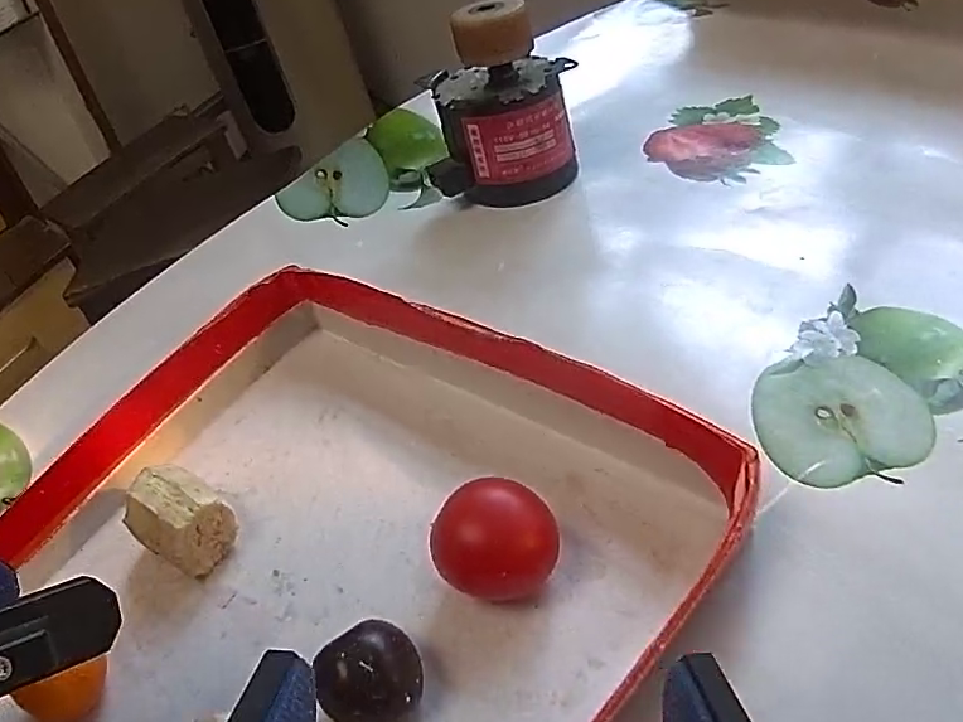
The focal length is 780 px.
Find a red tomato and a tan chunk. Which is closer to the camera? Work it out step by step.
Red tomato: at (495, 542), depth ~ 19.1 cm
Tan chunk: at (180, 518), depth ~ 22.3 cm
Compare the depths: 19.1 < 22.3
Answer: red tomato
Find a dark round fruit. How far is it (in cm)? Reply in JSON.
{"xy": [369, 672], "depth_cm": 17.8}
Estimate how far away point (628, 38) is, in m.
0.440
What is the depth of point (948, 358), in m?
0.224
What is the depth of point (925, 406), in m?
0.215
